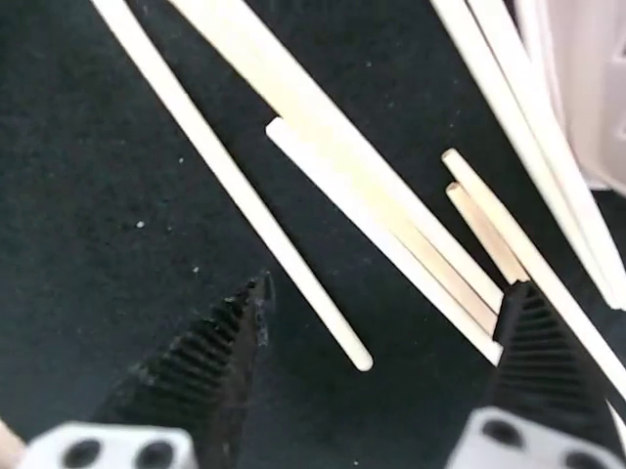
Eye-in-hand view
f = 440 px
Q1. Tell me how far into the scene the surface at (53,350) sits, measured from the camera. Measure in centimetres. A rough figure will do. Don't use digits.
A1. Fourteen centimetres

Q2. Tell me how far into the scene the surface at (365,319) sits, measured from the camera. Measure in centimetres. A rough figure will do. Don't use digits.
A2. Fourteen centimetres

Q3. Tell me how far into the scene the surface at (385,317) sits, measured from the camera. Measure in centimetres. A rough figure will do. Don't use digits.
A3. Fourteen centimetres

